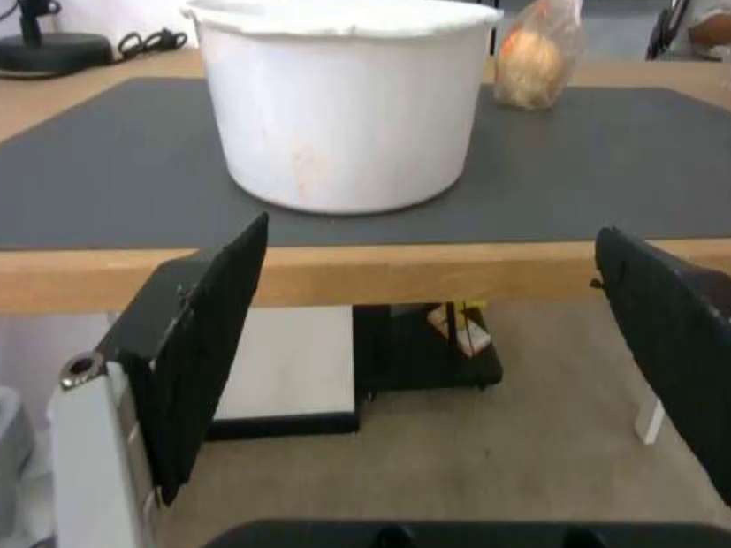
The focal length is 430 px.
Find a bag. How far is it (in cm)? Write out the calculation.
Pixel: (540, 50)
Endpoints: (510, 29), (577, 60)
Apparent size = sqrt((577 - 510)^2 + (60 - 29)^2) = 74 px
Actual size: about 8.3 cm
Depth = focal length * actual size / apparent size = 430 * 8.3 / 74 = 48.2 cm
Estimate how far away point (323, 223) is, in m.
0.294
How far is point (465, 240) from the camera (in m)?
0.285
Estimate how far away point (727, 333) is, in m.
0.080
